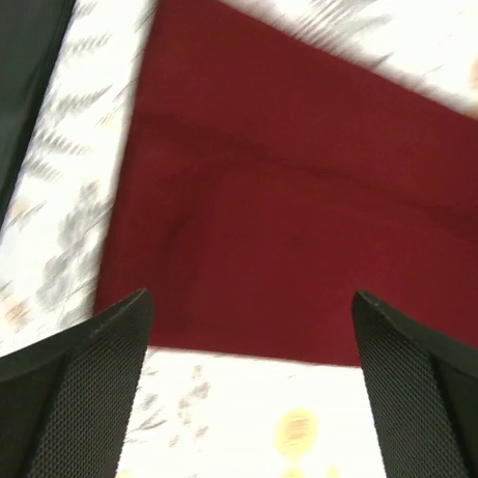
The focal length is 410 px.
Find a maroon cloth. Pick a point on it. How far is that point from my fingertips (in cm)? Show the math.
Where the fingertips would meet: at (250, 298), depth ~ 14.9 cm
Maroon cloth: at (291, 181), depth ~ 30.7 cm
Forward = object depth - fingertip depth = 30.7 - 14.9 = 15.8 cm
Right of the fingertips ~ 3.0 cm
Down from the fingertips ~ -6.8 cm
Straight-line distance = sqrt(forward**2 + right**2 + down**2) = sqrt(15.8**2 + 3.0**2 + (-6.8)**2) = 17.5 cm
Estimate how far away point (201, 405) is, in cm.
29.0
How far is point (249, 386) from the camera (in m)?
0.304
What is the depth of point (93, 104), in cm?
25.6
